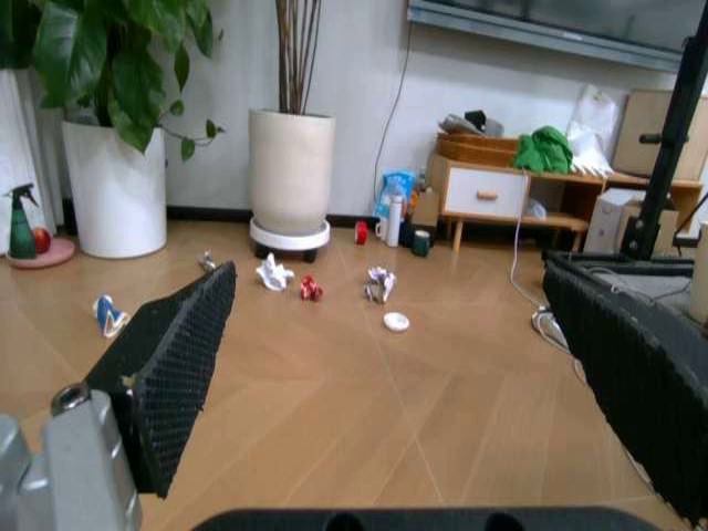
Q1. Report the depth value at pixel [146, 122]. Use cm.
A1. Roughly 130.8 cm.

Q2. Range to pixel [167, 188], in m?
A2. About 1.908 m.

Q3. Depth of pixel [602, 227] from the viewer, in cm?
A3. Estimated at 196.0 cm.

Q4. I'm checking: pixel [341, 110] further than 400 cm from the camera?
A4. no

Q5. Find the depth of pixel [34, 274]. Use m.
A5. Looks like 1.274 m.

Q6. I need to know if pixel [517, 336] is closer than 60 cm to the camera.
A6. no

